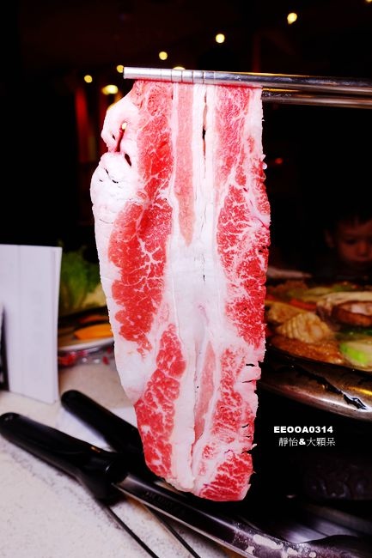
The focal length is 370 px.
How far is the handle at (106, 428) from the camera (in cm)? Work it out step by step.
Endpoints: (63, 393), (152, 474)
Actual span ≈ 11.3 cm
Apparent span = √((152 - 63)² + (474 - 393)²) = 120 px
Distance from the camera = focal length × actual span / apparent span = 370 × 11.3 / 120 = 34.8 cm
